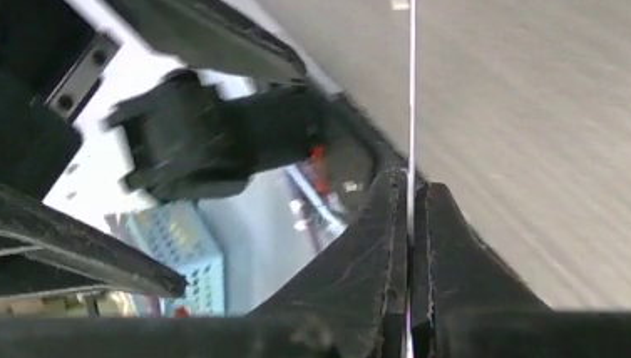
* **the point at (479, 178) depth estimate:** 42.3 cm
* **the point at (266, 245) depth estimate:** 80.0 cm
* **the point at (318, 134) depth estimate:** 58.5 cm
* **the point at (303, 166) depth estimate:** 62.8 cm
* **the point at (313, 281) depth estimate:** 9.0 cm
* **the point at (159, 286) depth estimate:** 20.1 cm
